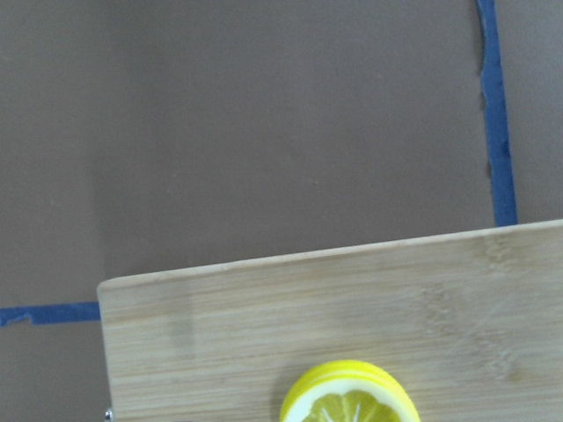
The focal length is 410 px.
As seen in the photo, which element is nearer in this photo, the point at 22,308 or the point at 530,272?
the point at 530,272

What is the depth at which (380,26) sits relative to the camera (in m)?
0.200

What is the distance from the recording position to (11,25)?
0.223 meters

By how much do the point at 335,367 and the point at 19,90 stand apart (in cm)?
21.8

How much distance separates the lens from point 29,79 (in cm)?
22.1

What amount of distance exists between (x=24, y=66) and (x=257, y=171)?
0.466 ft

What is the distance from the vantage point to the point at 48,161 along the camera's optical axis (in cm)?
21.9

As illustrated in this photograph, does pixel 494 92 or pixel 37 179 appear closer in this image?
pixel 494 92

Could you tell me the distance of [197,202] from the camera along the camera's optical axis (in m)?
0.209

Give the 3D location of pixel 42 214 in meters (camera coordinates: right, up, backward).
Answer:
(-0.129, -0.003, -0.218)

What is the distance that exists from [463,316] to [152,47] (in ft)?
0.661

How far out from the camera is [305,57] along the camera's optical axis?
20.4cm

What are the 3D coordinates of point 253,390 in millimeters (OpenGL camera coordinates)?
(-13, -84, -189)

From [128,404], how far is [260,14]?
20.3 cm

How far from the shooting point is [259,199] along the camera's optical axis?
0.206 m

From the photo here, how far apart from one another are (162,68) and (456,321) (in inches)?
7.45

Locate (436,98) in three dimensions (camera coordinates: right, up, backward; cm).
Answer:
(7.5, 5.4, -19.7)

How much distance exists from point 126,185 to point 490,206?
18.3cm

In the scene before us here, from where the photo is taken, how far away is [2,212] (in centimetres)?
22.1

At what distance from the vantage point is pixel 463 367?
0.590 ft

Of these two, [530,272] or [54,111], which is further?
[54,111]
